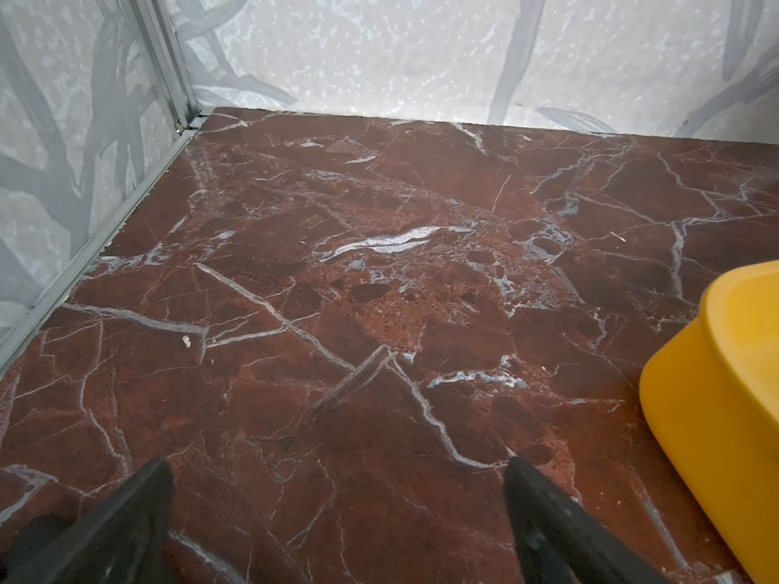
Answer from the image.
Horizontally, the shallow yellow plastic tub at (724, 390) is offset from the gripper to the right.
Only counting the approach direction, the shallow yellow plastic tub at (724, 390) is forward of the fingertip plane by 34 millimeters.
